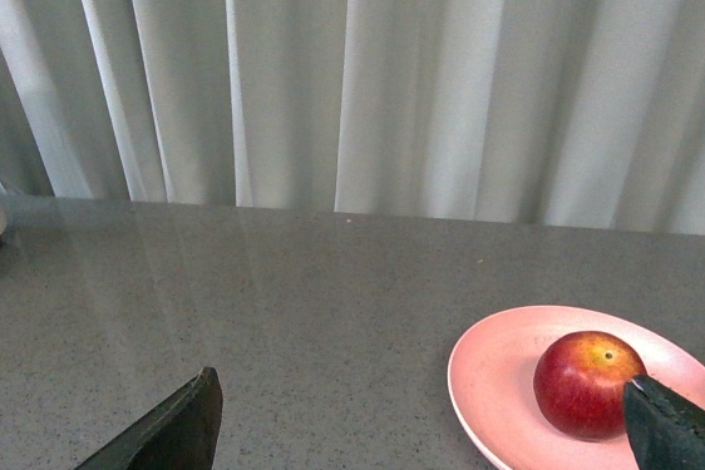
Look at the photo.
Operator: I want to add a text label beside the apple on its side facing the gripper. Should it go to the left or right of the apple?
Robot: left
Operator: Is the strip of image to the left of the apple wider than the strip to its right?
Robot: yes
